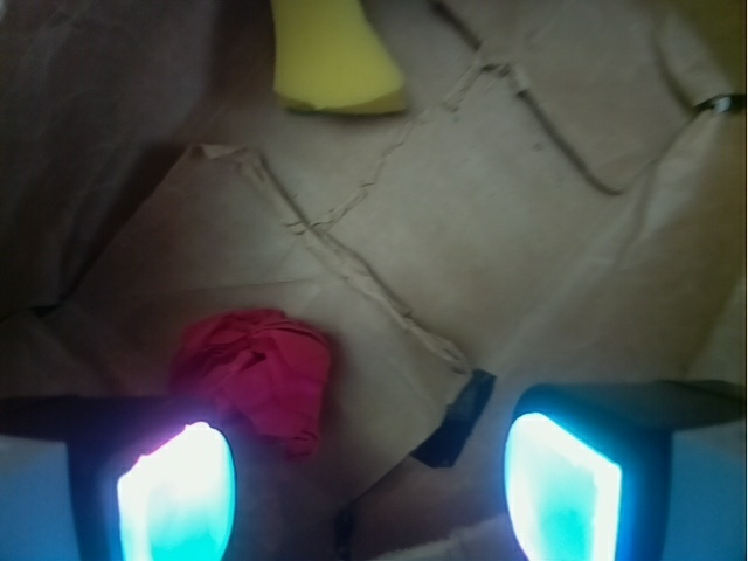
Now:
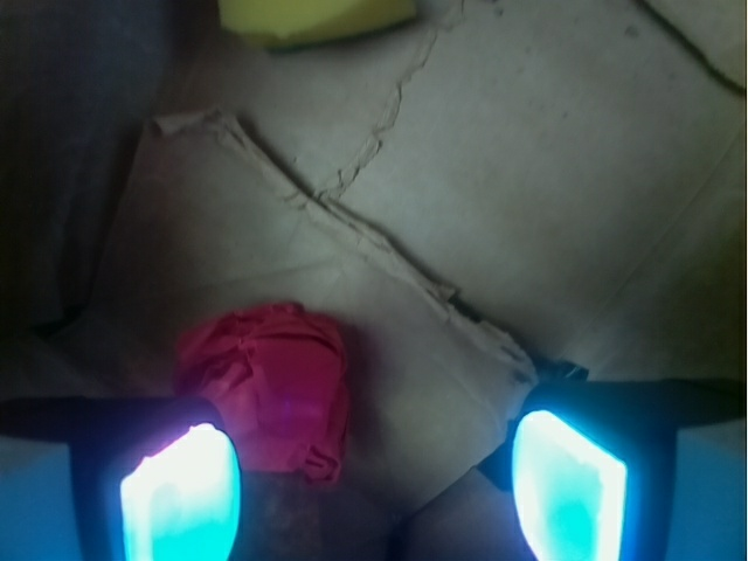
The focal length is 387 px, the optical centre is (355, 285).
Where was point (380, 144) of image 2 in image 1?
[365, 195]
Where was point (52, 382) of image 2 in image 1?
[47, 362]
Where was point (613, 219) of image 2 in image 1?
[516, 268]
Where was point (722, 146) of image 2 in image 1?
[589, 227]
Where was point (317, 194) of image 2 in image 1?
[312, 225]
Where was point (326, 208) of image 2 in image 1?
[319, 236]
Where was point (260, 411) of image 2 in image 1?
[271, 387]
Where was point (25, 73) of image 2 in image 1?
[92, 79]
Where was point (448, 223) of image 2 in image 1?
[407, 259]
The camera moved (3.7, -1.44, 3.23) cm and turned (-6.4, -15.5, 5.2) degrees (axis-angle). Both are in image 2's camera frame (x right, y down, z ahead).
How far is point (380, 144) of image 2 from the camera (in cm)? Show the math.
Same point in image 1: (365, 195)
Lens distortion: small
Corrected for the turn = (365, 195) rotated by (6.4, 15.5, -5.2) degrees = (464, 137)
Parallax in x = 464 − 380 = 84 px
Pixels from centre = 464 − 355 = 109 px
Depth = (focal length × move right − pixels from centre × move ahead) ÷ parallax = (387 × 3.7 − 109 × 3.23) ÷ 84 = (1431.9 − 352.07) ÷ 84 = 1079.83 ÷ 84 = 12.9 cm
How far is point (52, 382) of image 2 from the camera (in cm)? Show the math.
Same point in image 1: (47, 362)
Lens distortion: too large to triangulate
Depth by eye ≈ 12.8 cm
